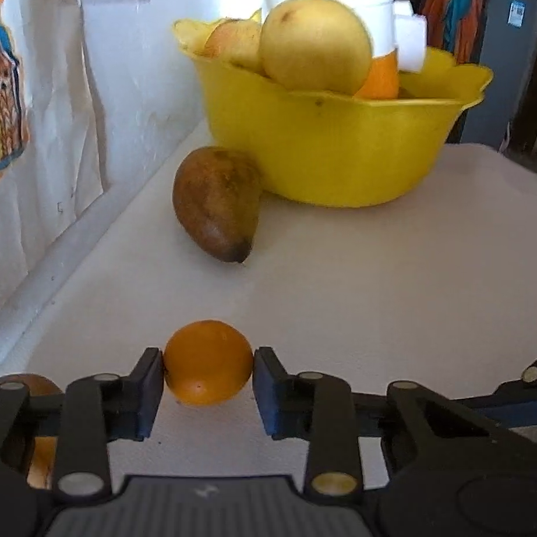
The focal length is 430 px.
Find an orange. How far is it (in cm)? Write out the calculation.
Location: (208, 359)
Edge pixels: (208, 320), (208, 404)
Apparent span = 404 − 320 = 84 px
Physical span ≈ 3.1 cm
Distance from the camera = focal length × physical span ÷ apparent span = 430 × 3.1 ÷ 84 = 15.9 cm
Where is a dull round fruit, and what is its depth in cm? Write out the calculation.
Location: (218, 183)
Edge pixels: (209, 253), (222, 148)
Apparent span = √((222 − 209)² + (253 − 148)²) = 106 px
Physical span ≈ 5.9 cm
Distance from the camera = focal length × physical span ÷ apparent span = 430 × 5.9 ÷ 106 = 23.9 cm
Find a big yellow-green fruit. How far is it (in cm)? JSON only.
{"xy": [314, 46], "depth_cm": 17.3}
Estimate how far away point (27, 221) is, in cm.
18.3
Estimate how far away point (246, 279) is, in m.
0.231
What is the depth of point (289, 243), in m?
0.253
